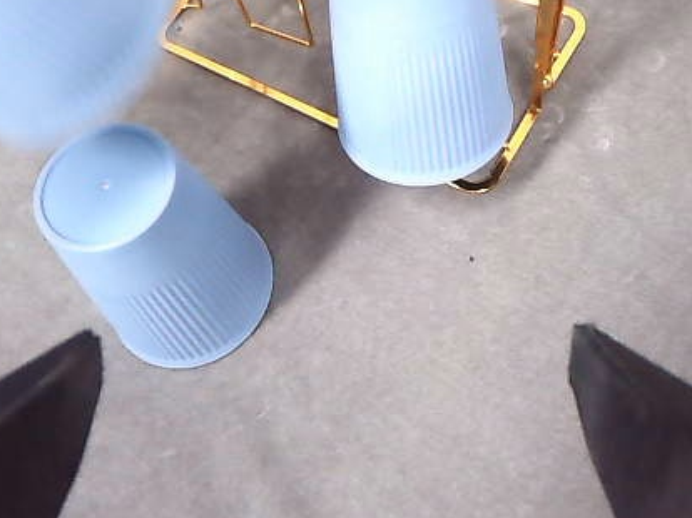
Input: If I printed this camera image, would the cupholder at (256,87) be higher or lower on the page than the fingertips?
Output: higher
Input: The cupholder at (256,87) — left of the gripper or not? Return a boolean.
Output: true
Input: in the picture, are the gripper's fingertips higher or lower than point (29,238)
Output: lower
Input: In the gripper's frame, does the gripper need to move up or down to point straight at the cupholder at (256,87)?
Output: down
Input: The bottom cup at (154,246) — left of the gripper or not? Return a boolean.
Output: true
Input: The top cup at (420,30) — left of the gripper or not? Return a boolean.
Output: false
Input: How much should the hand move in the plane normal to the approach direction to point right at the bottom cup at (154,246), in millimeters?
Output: 69 millimeters to the left / 57 millimeters down
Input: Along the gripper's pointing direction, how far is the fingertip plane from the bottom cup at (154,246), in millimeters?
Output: roughly 151 millimeters
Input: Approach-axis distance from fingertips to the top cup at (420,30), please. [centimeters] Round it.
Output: roughly 17 centimeters
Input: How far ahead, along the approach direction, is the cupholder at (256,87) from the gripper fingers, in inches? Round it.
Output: roughly 12 inches
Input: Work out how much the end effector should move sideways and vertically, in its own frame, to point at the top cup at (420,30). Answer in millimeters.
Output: 31 millimeters to the right / 20 millimeters up
